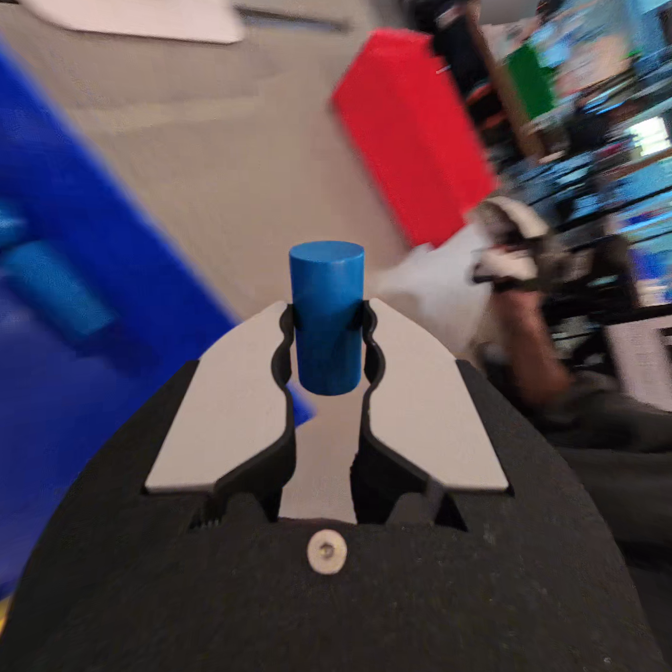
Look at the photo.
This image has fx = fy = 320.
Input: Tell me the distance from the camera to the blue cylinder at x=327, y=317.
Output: 120 mm from the camera.
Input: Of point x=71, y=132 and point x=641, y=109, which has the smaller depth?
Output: I'd say point x=71, y=132.
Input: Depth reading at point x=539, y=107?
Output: Its depth is about 1410 mm.
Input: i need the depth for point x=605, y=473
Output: 418 mm, roughly.
